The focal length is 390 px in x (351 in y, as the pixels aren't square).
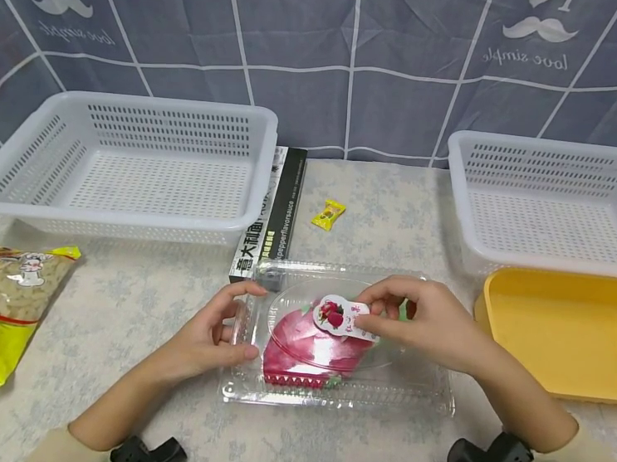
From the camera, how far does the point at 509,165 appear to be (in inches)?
24.49

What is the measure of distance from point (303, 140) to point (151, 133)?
0.812 ft

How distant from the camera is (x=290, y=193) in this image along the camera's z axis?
587 millimetres

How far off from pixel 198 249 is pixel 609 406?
1.792ft

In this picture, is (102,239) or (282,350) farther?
(102,239)

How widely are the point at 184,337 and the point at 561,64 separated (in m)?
0.594

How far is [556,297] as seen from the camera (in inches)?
20.04

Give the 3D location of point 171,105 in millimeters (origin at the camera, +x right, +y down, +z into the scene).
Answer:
(-215, -220, 615)

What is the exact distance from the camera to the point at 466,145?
0.608m

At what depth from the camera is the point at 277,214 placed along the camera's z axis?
56.2cm

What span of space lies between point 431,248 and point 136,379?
1.371 feet

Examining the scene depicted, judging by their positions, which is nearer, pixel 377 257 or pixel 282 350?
pixel 282 350

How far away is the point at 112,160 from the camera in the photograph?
0.650 meters

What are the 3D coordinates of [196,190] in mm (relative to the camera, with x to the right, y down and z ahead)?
(-177, -71, 624)

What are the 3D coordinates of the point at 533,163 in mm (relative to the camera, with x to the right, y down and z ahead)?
(362, -122, 620)

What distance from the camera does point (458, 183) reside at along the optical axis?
1.725ft

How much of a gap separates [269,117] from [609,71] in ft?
1.560

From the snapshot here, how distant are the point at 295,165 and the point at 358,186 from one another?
0.376 feet

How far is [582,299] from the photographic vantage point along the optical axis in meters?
0.506

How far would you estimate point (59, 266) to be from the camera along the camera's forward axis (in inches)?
19.65
